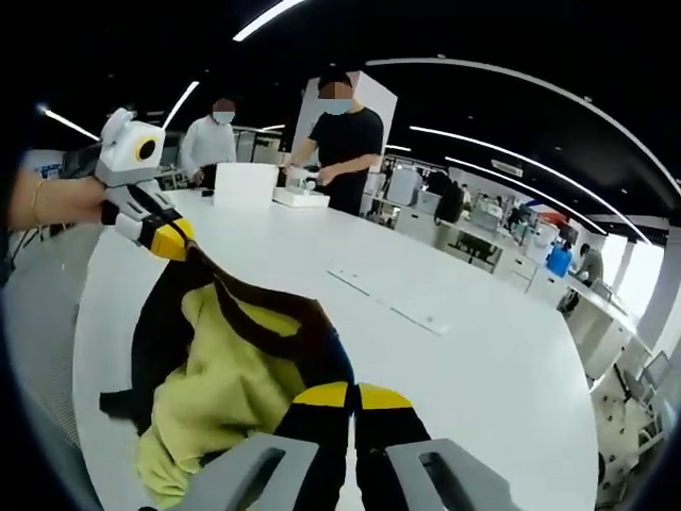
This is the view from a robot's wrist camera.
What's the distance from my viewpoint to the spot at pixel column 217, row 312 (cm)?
Close to 16.3 centimetres.

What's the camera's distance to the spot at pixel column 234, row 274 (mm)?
Around 431 millimetres.

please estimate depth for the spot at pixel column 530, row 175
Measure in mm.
Its depth is about 3918 millimetres.

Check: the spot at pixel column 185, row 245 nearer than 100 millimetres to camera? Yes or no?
No

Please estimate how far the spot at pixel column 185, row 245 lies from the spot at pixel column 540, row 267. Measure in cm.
~238.7 centimetres

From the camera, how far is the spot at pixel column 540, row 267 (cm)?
The camera is 155.1 centimetres from the spot at pixel column 540, row 267.

